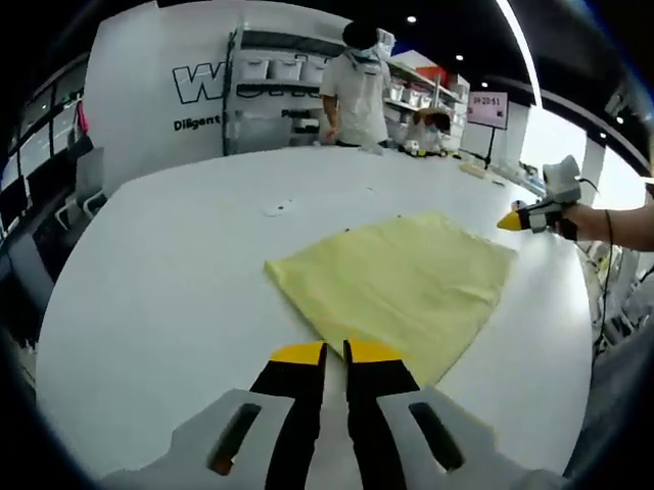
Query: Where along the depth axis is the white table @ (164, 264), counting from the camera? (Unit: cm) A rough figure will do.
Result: Approx. 22 cm.
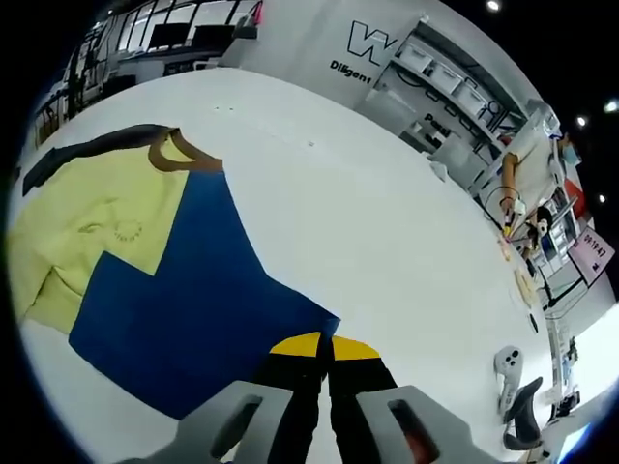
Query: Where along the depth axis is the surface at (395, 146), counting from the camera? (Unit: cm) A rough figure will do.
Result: Approx. 65 cm.
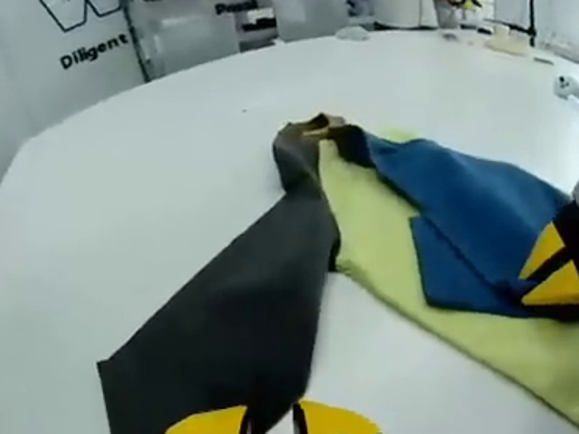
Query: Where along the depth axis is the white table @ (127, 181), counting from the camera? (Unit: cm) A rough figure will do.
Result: Approx. 37 cm.
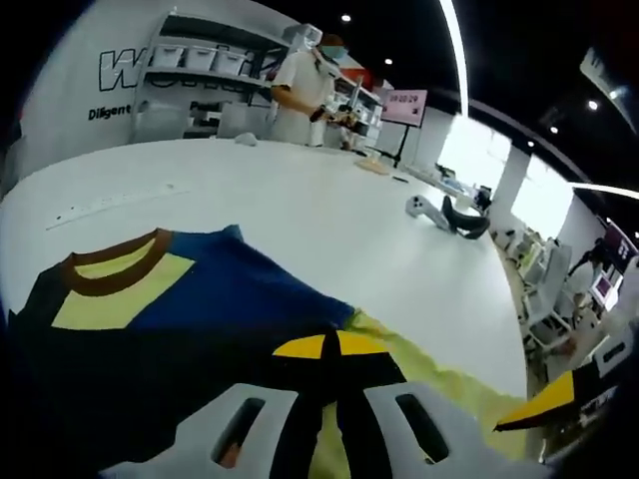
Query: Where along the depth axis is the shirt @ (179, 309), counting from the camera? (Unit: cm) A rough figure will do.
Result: Approx. 12 cm.
